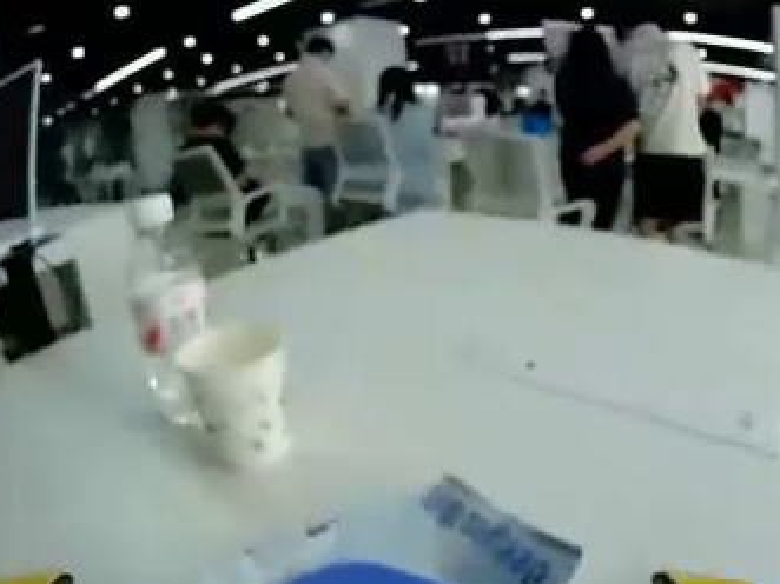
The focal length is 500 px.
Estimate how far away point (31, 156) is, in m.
0.51
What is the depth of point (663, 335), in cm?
44.8
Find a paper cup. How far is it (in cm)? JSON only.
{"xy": [246, 413], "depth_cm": 29.9}
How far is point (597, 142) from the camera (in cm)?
206.5
